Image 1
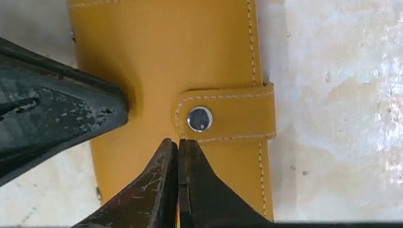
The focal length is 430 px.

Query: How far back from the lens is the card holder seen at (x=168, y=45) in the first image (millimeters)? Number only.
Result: 166
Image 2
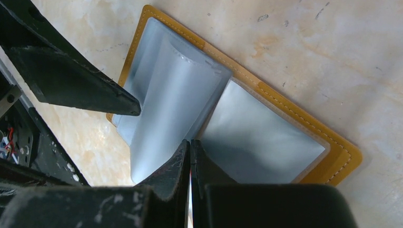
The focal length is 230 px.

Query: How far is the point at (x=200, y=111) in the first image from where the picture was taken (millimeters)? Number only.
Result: 172
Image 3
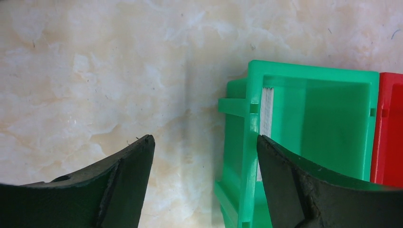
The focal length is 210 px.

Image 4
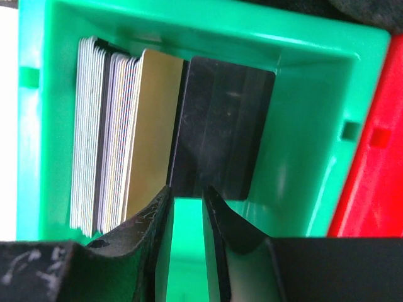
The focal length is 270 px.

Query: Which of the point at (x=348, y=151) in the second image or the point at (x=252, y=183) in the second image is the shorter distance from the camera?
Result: point at (x=348, y=151) in the second image
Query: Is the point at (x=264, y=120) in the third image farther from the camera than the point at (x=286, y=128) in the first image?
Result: Yes
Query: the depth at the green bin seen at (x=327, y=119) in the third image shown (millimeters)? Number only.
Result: 212
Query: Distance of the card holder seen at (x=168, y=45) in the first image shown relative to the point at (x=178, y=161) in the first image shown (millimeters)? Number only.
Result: 61
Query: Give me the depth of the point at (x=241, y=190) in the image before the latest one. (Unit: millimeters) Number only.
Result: 155
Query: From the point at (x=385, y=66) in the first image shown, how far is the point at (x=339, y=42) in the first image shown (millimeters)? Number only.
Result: 20
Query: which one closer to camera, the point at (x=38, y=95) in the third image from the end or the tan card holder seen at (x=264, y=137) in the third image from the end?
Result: tan card holder seen at (x=264, y=137) in the third image from the end
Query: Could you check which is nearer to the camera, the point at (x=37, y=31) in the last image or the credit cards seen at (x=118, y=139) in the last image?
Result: point at (x=37, y=31) in the last image
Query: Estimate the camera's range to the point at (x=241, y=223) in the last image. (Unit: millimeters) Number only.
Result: 93
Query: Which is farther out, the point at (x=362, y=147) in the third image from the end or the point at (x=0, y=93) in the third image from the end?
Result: point at (x=0, y=93) in the third image from the end
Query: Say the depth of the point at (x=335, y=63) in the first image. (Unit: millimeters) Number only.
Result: 171
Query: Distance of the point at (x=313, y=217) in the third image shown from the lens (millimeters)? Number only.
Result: 71
